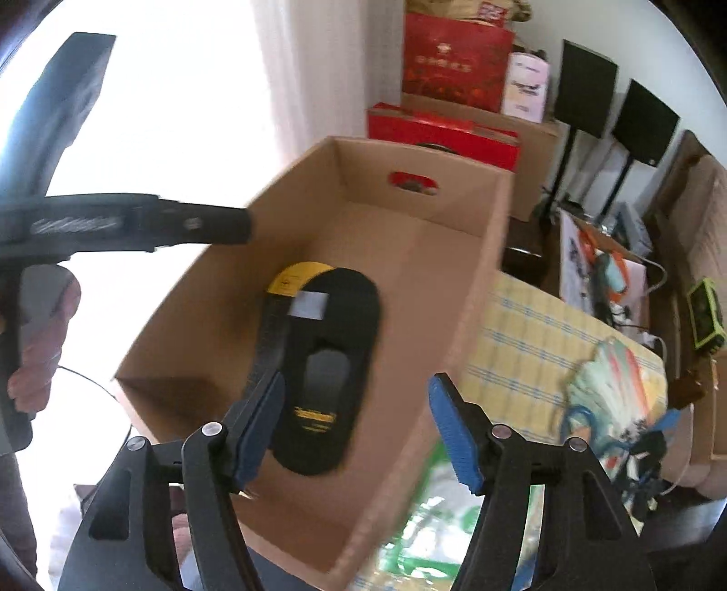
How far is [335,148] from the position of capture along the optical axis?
13.31 inches

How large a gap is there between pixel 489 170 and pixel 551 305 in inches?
7.20

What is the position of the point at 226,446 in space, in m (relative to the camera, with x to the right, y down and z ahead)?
(-0.040, 0.045, 0.072)

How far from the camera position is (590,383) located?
22.5 cm

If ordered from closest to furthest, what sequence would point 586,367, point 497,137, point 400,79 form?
point 586,367, point 497,137, point 400,79

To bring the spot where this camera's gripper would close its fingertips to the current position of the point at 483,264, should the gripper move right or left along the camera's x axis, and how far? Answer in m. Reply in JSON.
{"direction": "right", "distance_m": 0.089}

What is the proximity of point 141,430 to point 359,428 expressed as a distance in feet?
0.605

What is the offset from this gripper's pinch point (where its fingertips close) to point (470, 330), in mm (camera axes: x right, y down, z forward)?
(67, -19, 29)

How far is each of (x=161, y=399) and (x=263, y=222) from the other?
0.713 ft

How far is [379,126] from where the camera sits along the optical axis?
499 millimetres

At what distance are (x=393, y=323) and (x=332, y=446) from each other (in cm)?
13.8

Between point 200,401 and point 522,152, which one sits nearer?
point 200,401

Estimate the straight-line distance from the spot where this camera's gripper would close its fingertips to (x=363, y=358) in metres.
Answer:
0.138

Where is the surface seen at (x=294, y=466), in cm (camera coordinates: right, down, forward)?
(-5.7, 14.9, 21.6)

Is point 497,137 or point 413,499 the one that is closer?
point 413,499

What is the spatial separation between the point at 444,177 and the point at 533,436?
12.06 inches

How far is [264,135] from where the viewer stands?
0.273m

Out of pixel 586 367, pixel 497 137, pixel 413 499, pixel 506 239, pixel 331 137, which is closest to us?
pixel 413 499

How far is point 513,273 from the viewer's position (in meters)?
0.642

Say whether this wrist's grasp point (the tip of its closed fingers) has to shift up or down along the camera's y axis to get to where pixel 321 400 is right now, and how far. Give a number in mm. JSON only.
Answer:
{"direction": "down", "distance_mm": 56}

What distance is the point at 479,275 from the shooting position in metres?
0.180

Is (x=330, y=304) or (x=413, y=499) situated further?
(x=330, y=304)

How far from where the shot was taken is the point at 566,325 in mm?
275

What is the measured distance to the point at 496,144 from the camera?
424 millimetres

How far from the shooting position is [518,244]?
0.591 metres

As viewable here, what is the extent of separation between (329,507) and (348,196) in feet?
1.303

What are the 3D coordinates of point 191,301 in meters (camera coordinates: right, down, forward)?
(-0.156, 0.001, 0.232)
